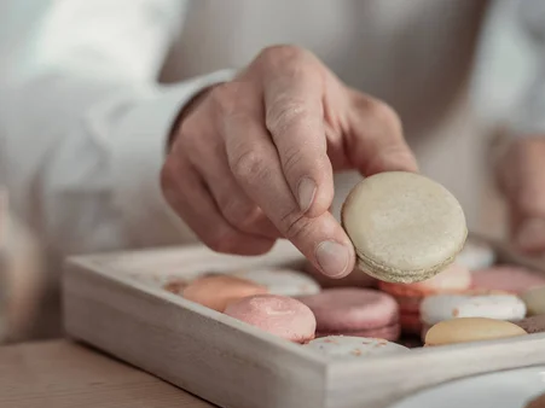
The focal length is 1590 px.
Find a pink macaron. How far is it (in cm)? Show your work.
Location: (354, 313)
Edges: (300, 301), (396, 319)
Span in pixels = √((396 − 300)² + (319 − 301)²) = 98 px
True span ≈ 3.9 cm
Depth = focal length × true span / span in pixels = 1590 × 3.9 / 98 = 63.3 cm
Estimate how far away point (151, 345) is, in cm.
61.9
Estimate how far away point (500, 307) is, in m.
0.639
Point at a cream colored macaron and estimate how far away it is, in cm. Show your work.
Location: (404, 226)
Edges: (342, 207), (462, 246)
Span in pixels = √((462 − 342)² + (246 − 207)²) = 126 px
True span ≈ 4.8 cm
Depth = focal length × true span / span in pixels = 1590 × 4.8 / 126 = 60.6 cm
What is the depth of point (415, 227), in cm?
60.8
